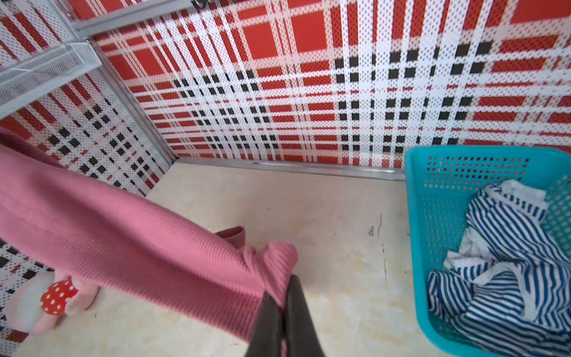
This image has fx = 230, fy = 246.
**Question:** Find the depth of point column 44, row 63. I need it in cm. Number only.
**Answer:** 51.9

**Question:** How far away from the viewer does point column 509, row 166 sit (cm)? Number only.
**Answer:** 45.6

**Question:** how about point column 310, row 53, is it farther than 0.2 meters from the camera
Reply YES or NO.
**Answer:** YES

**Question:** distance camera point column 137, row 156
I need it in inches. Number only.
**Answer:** 32.0

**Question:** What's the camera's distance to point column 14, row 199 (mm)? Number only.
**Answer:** 156

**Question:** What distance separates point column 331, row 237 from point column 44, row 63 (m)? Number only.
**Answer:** 0.797

